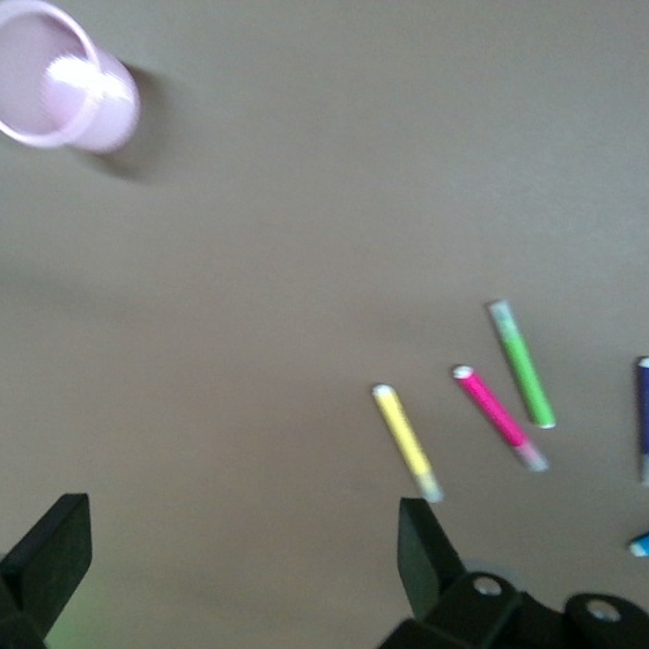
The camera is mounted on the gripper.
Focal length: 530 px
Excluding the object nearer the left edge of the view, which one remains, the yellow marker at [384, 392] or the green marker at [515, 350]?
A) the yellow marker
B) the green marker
B)
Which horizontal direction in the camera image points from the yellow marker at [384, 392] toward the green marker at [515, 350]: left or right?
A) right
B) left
A)
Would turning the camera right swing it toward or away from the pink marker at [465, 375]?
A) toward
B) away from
A)
